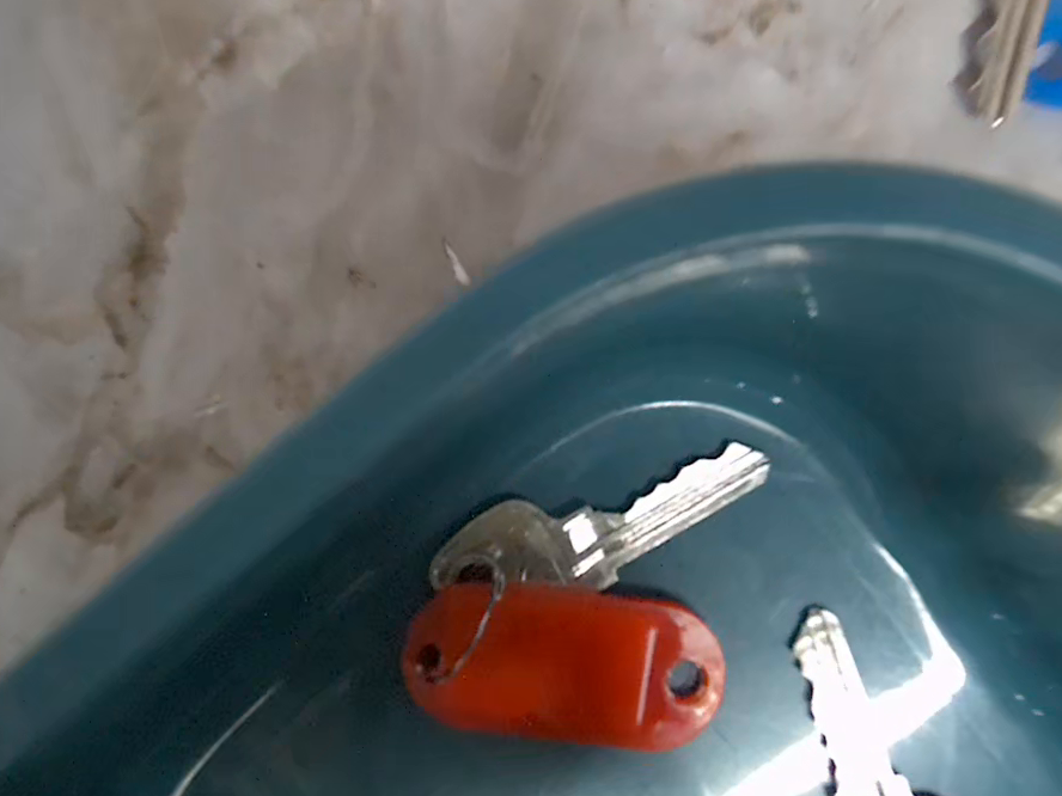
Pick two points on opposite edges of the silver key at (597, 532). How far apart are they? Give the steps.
Actual size ≈ 4.9 cm
Endpoints: (430, 577), (749, 493)
Apparent size = √((749 − 430)² + (577 − 493)²) = 330 px
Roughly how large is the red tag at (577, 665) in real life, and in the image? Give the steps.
Actual size ≈ 4.7 cm
Endpoints: (404, 646), (724, 682)
Apparent size = √((724 − 404)² + (682 − 646)²) = 322 px
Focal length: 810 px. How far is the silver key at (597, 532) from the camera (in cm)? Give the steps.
Distance from the camera = focal length × actual size / apparent size = 810 × 4.9 / 330 = 12.0 cm
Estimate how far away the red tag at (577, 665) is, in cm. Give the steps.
Distance from the camera = focal length × actual size / apparent size = 810 × 4.7 / 322 = 11.8 cm
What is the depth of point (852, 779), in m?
0.124
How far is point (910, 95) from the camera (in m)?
0.122
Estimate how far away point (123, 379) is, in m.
0.118
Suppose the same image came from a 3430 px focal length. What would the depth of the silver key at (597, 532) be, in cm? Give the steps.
Distance from the camera = focal length × actual size / apparent size = 3430 × 4.9 / 330 = 50.9 cm
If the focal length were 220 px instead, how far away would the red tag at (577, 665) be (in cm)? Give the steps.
Distance from the camera = focal length × actual size / apparent size = 220 × 4.7 / 322 = 3.2 cm
